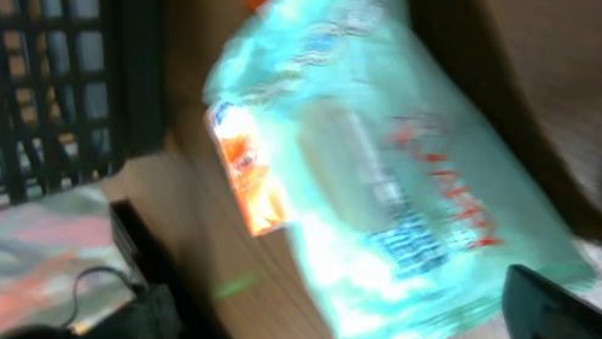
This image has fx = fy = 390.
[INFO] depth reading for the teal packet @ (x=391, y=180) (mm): 108
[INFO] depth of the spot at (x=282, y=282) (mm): 240
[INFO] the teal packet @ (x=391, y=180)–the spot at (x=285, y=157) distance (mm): 34
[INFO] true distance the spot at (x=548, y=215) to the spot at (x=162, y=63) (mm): 290
